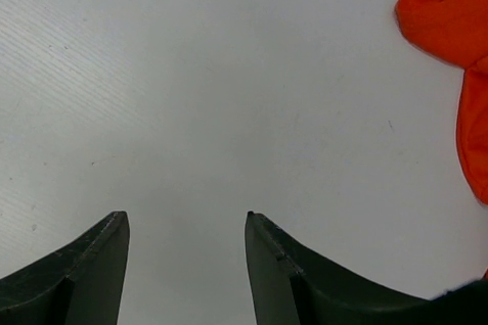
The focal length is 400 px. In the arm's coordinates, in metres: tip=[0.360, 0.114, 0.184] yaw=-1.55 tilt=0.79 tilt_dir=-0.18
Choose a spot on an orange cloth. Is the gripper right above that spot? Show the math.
Orange cloth: pixel (457, 13)
Spot straight below the gripper: (143, 173)
Offset right in the picture: about 0.281 m
Offset up in the picture: about 0.137 m
Picture right, in the arm's axes = (cos(yaw), sin(yaw)) = (cos(-1.55), sin(-1.55)) = (0.021, -1.000)
Picture up, in the arm's axes = (-sin(yaw), cos(yaw)) = (1.000, 0.021)
Move = offset right * picture right + offset up * picture up = 0.281 * (0.021, -1.000) + 0.137 * (1.000, 0.021) = (0.143, -0.278) m
New position = tip + move = (0.360, 0.114) + (0.143, -0.278) = (0.503, -0.164) m
Length of the move = sqrt(0.143^2 + (-0.278)^2) = 0.313 m
Lined up (within 0.02 m)? 0.313 >= 0.02, so no
